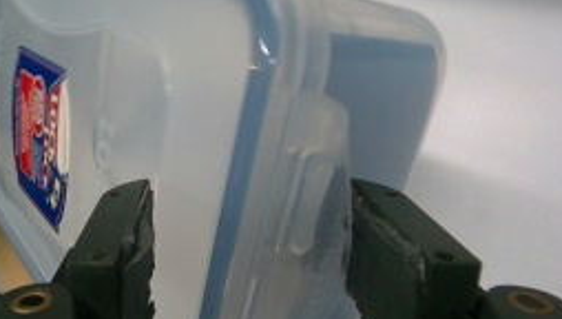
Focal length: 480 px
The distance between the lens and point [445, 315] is 3 inches.
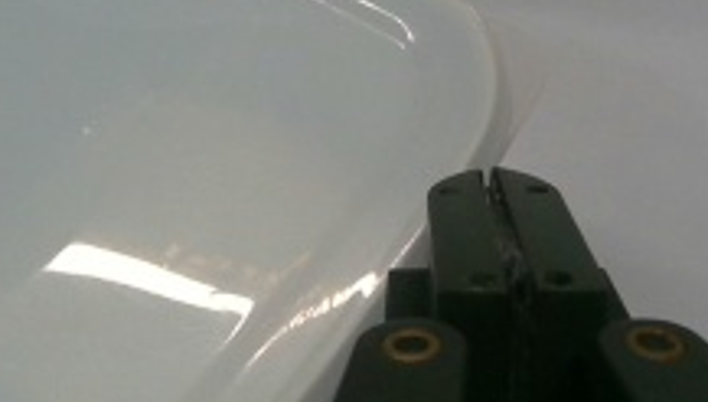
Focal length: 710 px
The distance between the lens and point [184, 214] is 7 inches.
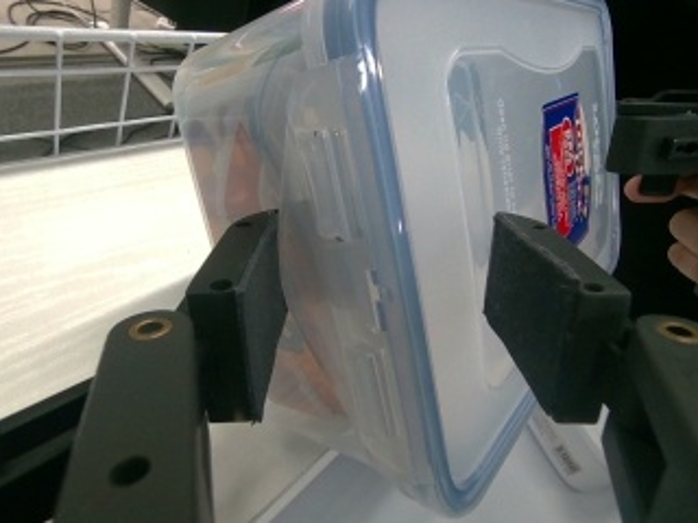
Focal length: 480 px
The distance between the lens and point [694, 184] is 9 inches.
